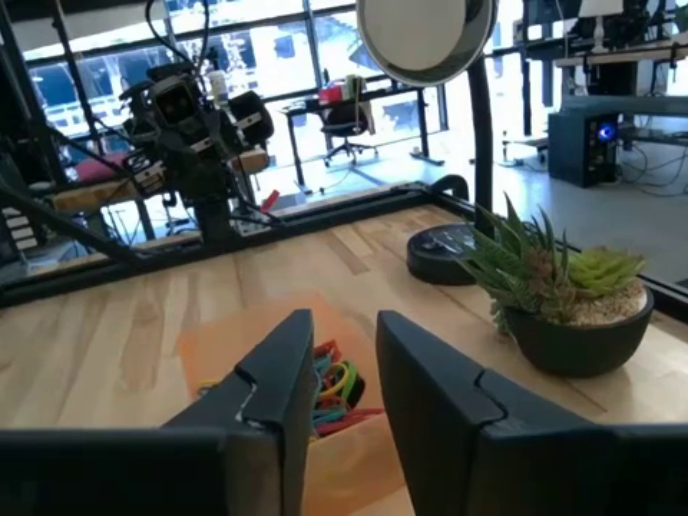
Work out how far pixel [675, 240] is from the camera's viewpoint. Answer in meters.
2.425 m from the camera.
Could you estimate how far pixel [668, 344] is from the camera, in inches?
Depth: 15.1 in.
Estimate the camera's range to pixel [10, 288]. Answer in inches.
Approximately 27.0 in.
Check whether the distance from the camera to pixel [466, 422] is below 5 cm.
No.
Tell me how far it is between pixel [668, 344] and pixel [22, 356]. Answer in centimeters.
I'd say 65.0 cm.
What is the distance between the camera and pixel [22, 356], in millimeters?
It's 522 mm away.
